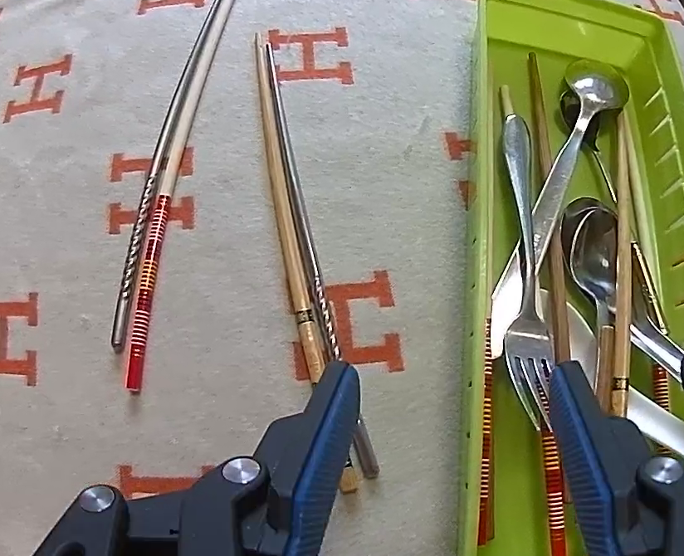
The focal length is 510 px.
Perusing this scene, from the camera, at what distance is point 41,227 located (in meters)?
0.234

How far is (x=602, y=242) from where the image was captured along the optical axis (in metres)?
0.216

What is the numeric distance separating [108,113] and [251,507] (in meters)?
0.244

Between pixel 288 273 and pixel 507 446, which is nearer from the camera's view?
pixel 507 446

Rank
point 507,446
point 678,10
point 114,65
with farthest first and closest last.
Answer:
point 678,10 → point 114,65 → point 507,446

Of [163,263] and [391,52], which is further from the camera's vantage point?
[391,52]

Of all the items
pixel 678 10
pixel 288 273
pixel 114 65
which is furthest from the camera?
pixel 678 10

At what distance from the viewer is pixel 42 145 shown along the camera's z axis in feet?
0.816

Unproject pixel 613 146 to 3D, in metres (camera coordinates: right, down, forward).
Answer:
(0.146, -0.071, 0.243)

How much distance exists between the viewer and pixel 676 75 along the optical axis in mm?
215

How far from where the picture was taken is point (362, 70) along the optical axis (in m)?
0.263

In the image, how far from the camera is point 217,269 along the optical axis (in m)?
0.228

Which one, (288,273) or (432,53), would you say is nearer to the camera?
(288,273)

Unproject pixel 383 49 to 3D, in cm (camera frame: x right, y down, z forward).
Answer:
(2.0, -12.8, 26.8)

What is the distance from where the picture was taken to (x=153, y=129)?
0.825ft

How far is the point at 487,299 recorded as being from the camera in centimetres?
17.9

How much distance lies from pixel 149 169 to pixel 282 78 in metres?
0.086

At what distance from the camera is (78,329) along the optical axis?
0.219m

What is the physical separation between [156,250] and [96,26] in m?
0.171

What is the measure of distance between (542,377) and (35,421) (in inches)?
9.05

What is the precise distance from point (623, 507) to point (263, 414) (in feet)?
0.541

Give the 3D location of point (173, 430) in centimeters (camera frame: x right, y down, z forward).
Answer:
(-7.5, 6.5, 20.6)

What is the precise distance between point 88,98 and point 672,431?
33.9 centimetres
